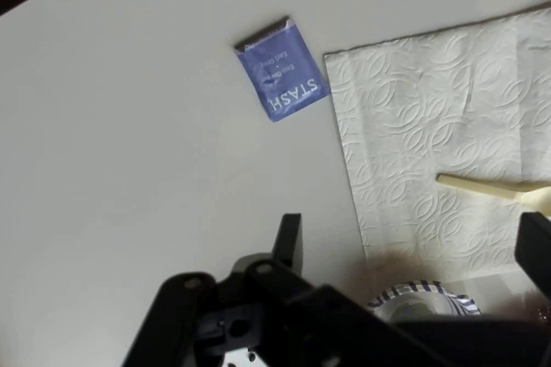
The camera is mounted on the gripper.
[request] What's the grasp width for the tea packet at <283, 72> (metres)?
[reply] about 0.061 metres
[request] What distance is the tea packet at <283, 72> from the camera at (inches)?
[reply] about 14.6 inches
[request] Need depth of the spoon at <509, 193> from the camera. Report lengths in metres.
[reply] about 0.416 metres
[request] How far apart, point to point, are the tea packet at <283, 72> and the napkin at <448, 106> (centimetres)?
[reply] about 16.2 centimetres
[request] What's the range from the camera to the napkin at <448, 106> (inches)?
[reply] about 15.4 inches
